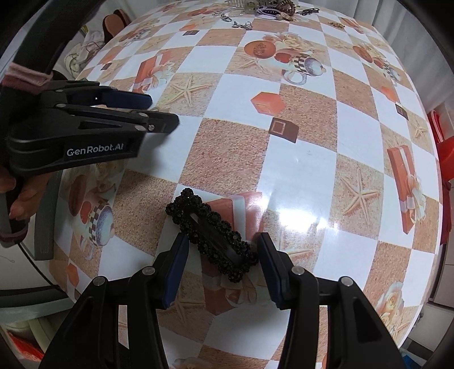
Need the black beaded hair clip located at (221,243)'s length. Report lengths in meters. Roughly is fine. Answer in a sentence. The longest side of the black beaded hair clip located at (221,243) is approximately 0.08 m.
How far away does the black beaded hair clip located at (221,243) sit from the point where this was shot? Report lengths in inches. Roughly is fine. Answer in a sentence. From where the picture was taken, the black beaded hair clip located at (221,243) is about 5 in away.
